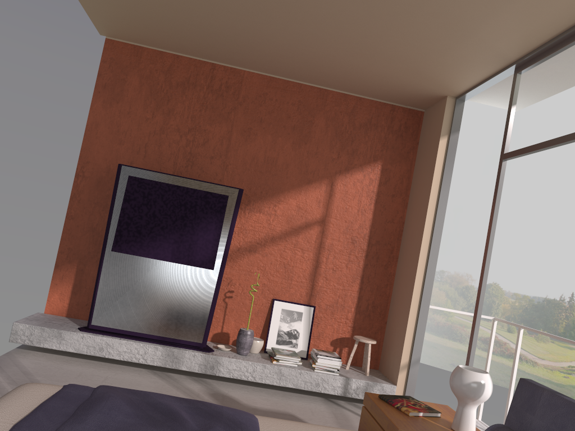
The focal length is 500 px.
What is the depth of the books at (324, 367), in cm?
490.3
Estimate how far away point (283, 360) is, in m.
4.88
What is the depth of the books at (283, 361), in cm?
487.8
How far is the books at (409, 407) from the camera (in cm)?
299.2
